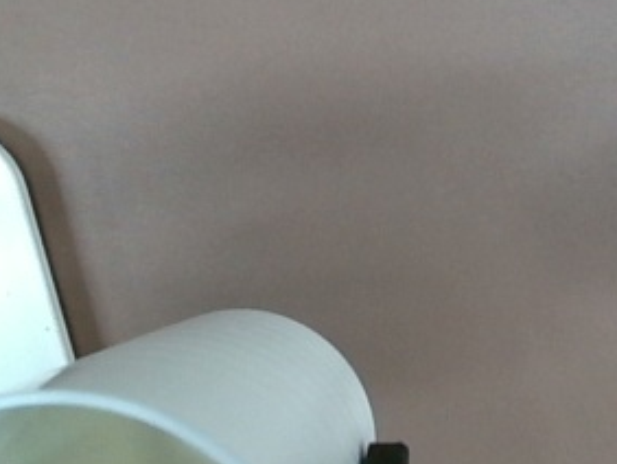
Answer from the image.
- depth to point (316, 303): 34.9 cm
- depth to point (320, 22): 32.3 cm
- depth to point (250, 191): 34.4 cm
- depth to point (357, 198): 33.5 cm
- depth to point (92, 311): 37.1 cm
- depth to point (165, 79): 34.2 cm
